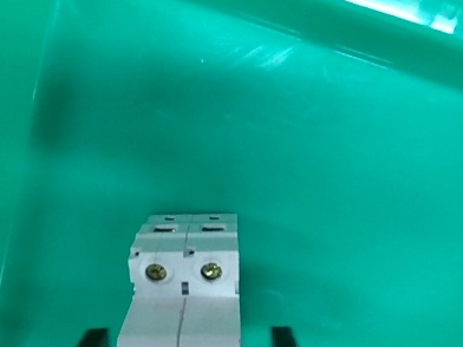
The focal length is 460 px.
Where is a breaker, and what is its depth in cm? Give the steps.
Pixel: (177, 346)
Edge pixels: (118, 340), (240, 338)
Size in pixels = √((240 − 118)² + (340 − 338)²) = 122 px
Real size ≈ 3.6 cm
Depth = focal length × real size ÷ size in pixels = 460 × 3.6 ÷ 122 = 13.6 cm
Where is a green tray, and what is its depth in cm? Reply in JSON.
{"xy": [147, 56], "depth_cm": 17.1}
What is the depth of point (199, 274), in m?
0.15
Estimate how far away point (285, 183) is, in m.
0.18
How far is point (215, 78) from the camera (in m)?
0.17
